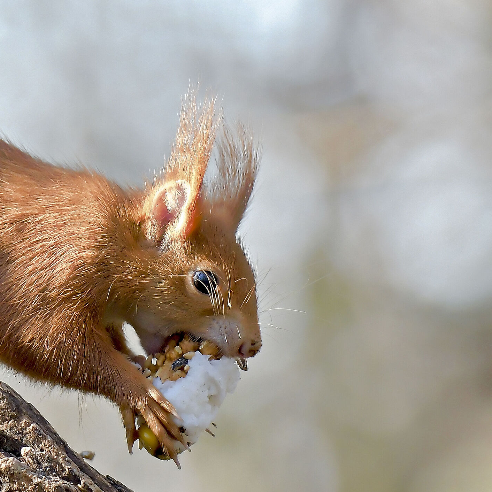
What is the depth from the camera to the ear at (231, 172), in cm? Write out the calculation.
Edge pixels: (242, 125), (229, 231)
Real span parallel to the image plane ≈ 3.5 cm
Span in the image = √((242 − 229)² + (231 − 125)²) = 107 px
Focal length ≈ 9010 px
Distance = focal length × real span / span in the image = 9010 × 3.5 / 107 = 294.7 cm
